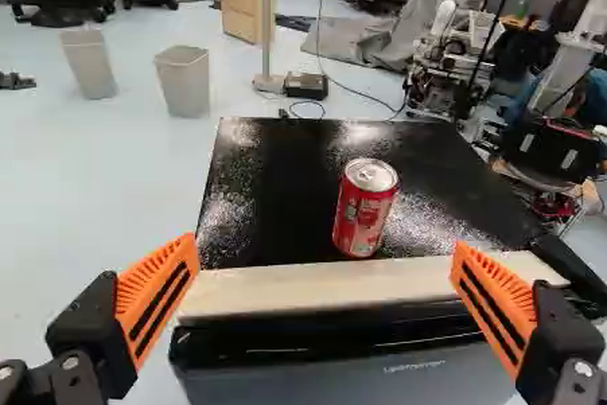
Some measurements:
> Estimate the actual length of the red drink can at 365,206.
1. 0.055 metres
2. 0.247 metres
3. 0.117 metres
3
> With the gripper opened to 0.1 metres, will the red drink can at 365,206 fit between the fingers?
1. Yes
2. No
1
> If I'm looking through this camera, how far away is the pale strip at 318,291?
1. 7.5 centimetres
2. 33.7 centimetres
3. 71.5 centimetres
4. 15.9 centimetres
2
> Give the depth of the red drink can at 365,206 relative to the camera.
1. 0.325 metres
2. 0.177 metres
1
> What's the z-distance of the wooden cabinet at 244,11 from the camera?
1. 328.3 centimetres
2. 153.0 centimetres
1
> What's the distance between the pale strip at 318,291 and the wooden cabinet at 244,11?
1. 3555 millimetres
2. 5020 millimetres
1
